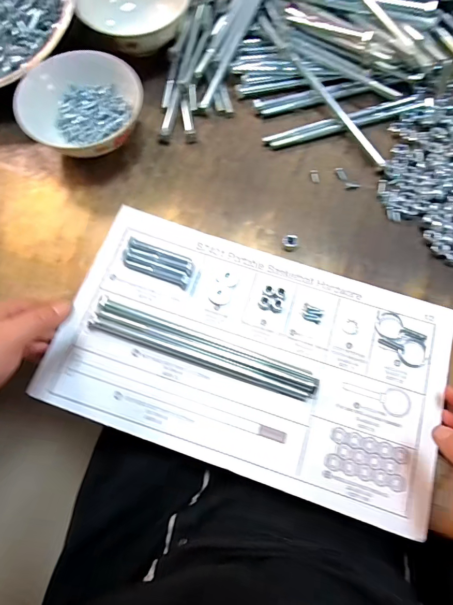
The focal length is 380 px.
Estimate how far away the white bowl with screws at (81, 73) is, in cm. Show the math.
Edge pixels: (13, 104), (142, 104)
Real span ~ 15.2 cm
Apparent span = 142 - 13 = 129 px
Distance = focal length * real span / apparent span = 380 * 15.2 / 129 = 44.8 cm
